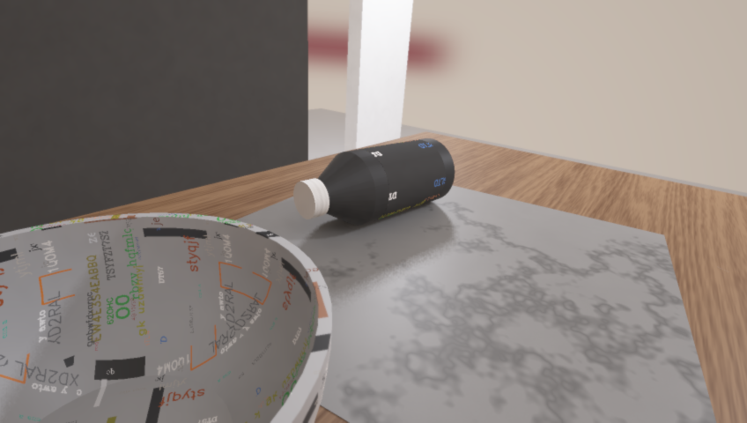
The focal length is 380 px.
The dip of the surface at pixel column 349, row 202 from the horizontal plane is 87 degrees.
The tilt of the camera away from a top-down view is 67 degrees.
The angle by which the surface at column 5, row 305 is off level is 73 degrees.
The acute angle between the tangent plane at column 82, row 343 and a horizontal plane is 50 degrees.
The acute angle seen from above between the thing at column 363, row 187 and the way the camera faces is 45 degrees.
